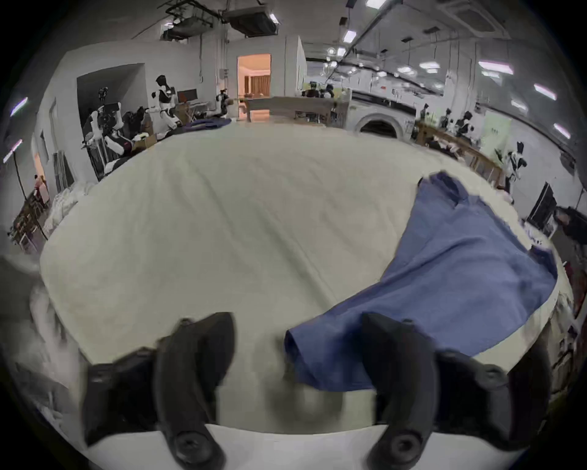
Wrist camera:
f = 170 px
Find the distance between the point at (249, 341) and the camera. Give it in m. 0.120m.
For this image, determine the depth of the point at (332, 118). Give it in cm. 134.5cm.
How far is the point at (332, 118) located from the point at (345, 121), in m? 0.263m.
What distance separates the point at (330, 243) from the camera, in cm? 19.3cm.
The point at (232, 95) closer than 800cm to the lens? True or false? True.
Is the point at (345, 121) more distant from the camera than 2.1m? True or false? False.
